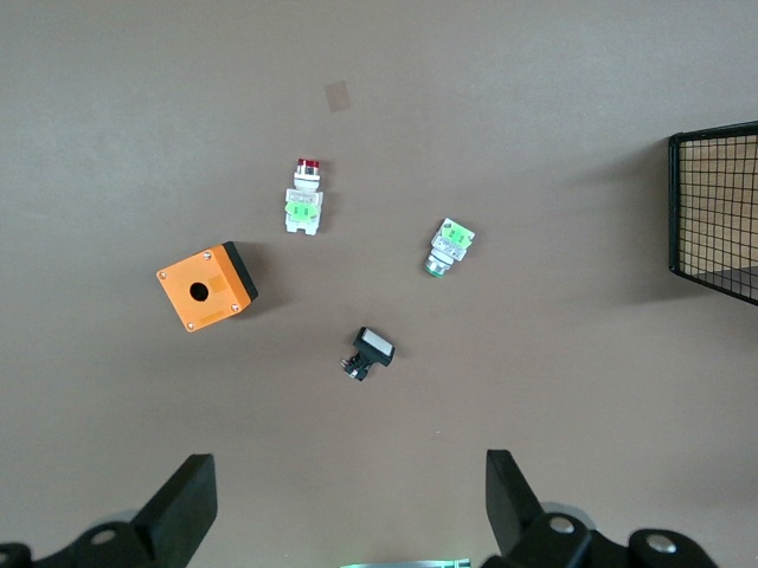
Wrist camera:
**How far does the hand need to go straight ahead to be even with the orange box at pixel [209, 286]? Roughly is fine. Tell me briefly.**
34 cm from the fingertips.

**Does the orange box lie left or right of the jaws? Tell me briefly.**
Left for the orange box.

